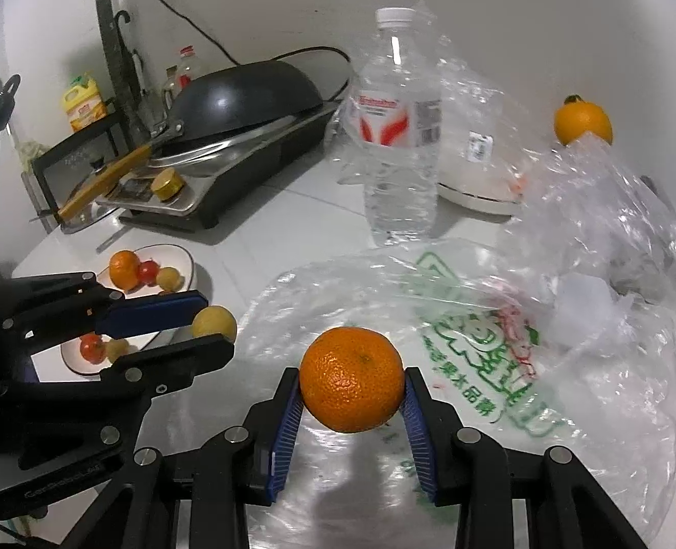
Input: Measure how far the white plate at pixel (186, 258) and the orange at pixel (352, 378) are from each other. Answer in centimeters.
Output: 25.8 centimeters.
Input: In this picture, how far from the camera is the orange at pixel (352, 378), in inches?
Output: 3.8 inches.
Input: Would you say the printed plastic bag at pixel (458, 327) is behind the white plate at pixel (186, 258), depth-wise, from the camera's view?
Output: No.
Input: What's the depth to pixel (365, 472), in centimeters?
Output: 15.8 centimeters.
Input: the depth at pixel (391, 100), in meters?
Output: 0.209 meters.
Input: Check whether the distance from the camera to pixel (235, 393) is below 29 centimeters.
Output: Yes.
